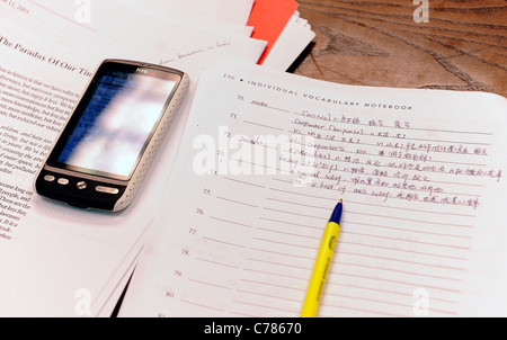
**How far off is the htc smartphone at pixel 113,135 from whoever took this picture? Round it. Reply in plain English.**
I'd estimate 46 cm.

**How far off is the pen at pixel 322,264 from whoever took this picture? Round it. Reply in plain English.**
I'd estimate 41 cm.

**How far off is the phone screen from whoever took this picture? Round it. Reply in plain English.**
I'd estimate 46 cm.

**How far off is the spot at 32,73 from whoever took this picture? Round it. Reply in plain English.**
I'd estimate 50 cm.

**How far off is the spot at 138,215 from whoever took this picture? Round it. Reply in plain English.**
I'd estimate 44 cm.

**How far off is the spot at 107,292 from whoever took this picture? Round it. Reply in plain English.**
I'd estimate 42 cm.

